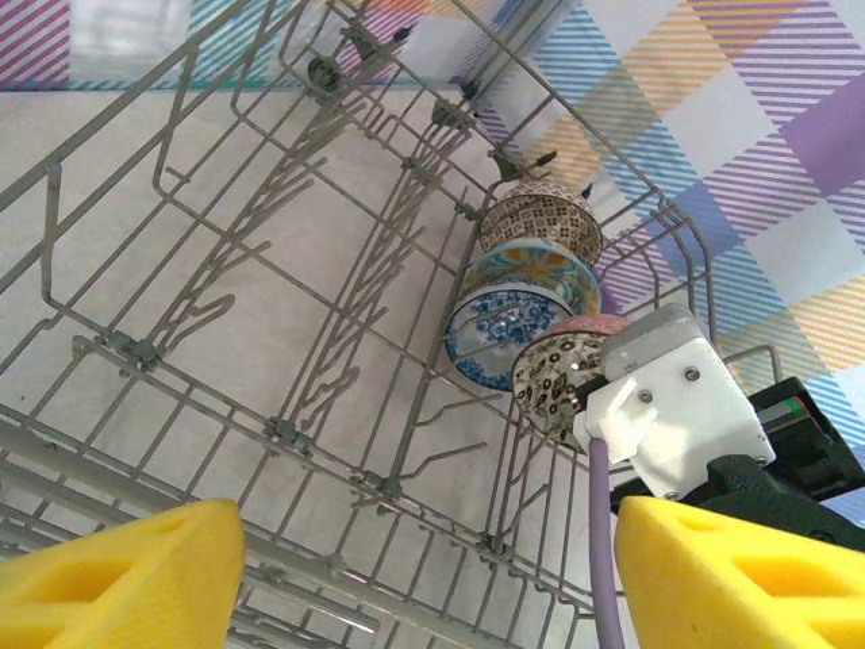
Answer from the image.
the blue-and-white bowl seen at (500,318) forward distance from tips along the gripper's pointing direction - 35.2 cm
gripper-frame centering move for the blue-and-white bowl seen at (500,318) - right by 6.6 cm / down by 12.5 cm
